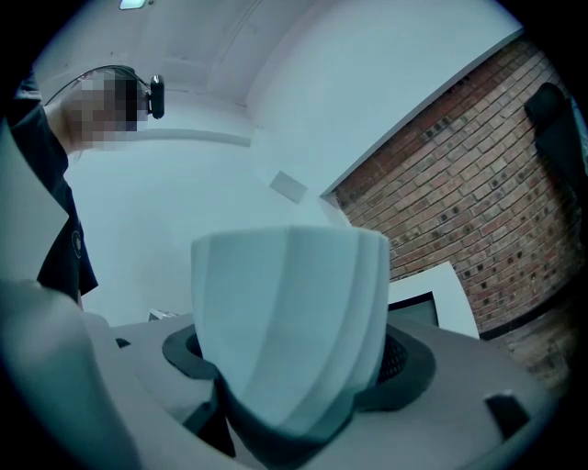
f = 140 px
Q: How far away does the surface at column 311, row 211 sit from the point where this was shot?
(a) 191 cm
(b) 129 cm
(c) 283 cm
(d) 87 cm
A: (d) 87 cm
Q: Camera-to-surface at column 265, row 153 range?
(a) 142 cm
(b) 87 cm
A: (b) 87 cm
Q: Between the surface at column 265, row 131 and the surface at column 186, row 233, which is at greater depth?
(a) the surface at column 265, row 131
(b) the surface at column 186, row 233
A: (a) the surface at column 265, row 131
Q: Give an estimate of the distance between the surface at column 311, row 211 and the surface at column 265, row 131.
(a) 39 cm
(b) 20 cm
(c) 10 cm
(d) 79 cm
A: (d) 79 cm
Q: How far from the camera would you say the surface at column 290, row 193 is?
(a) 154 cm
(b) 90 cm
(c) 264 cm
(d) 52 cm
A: (b) 90 cm
